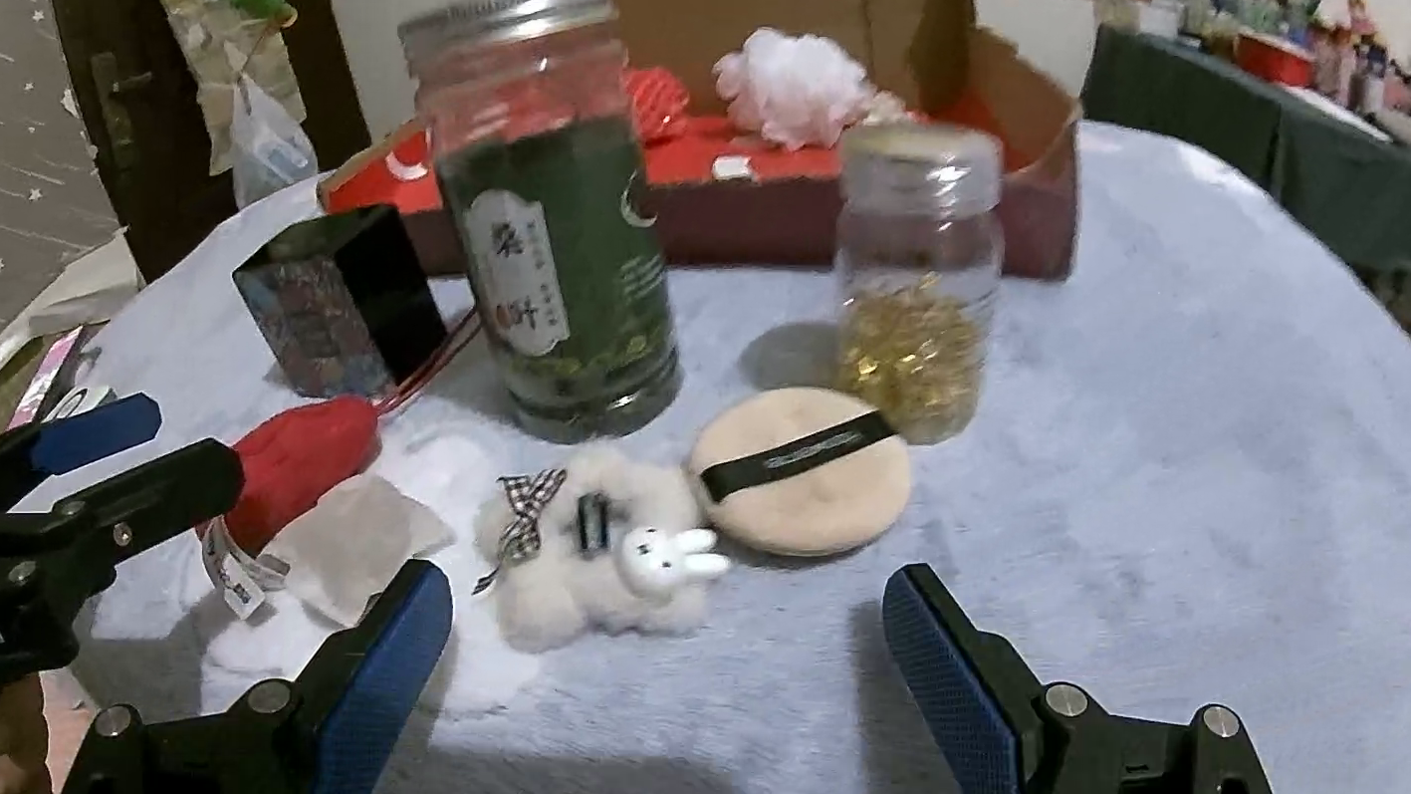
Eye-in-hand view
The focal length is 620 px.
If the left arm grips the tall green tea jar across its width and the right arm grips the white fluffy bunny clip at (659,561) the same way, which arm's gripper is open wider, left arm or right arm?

left arm

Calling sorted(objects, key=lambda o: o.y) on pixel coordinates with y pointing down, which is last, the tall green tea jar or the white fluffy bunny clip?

the white fluffy bunny clip

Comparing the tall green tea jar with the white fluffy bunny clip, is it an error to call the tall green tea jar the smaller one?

yes

